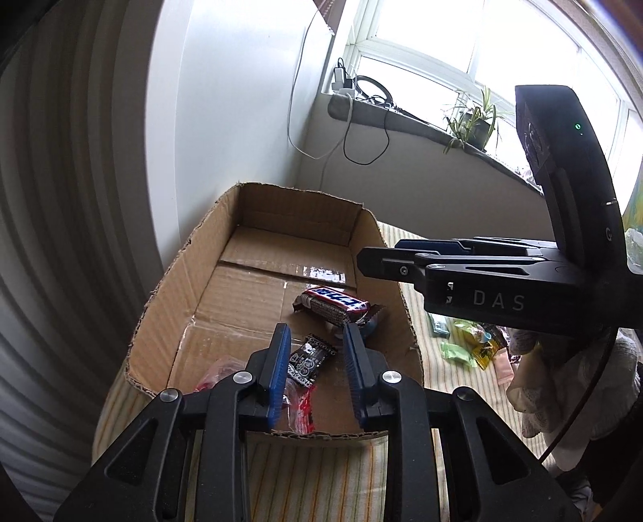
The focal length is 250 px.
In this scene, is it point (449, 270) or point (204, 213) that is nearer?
point (449, 270)

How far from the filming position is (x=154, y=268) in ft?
0.61

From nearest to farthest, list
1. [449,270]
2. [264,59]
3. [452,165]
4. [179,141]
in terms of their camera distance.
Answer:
[449,270] → [179,141] → [264,59] → [452,165]

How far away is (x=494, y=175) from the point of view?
61.3 centimetres

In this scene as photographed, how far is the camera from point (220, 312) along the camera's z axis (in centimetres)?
19.9

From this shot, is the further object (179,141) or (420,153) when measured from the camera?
(420,153)

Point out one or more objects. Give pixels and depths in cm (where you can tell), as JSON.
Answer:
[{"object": "open cardboard box", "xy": [193, 273], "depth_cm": 18.3}, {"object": "windowsill", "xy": [402, 117], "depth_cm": 58.9}, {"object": "red-and-clear wrapped snack", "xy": [299, 409]}, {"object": "black patterned snack packet", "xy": [309, 359], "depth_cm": 17.0}]

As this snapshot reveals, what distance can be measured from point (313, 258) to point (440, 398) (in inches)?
8.98

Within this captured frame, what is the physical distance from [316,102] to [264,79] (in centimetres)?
41.4

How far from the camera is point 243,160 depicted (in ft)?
1.02

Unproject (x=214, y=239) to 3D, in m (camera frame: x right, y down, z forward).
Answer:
(-0.099, -0.027, 0.226)

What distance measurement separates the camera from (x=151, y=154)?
0.412ft

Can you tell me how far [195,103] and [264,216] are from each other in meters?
0.17

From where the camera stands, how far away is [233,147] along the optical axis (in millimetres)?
265

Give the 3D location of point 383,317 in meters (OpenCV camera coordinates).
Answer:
(0.054, 0.041, 0.193)

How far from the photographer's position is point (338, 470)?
123mm

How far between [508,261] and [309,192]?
0.775 ft

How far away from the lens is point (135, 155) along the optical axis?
0.12m
